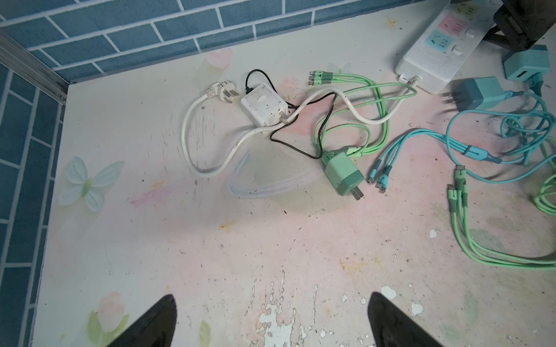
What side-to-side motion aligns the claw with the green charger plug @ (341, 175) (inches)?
3.8 inches to the right or so.
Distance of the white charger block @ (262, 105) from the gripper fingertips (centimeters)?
27.8 centimeters.
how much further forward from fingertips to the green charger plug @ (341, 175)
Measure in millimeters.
About 176 millimeters, forward only.
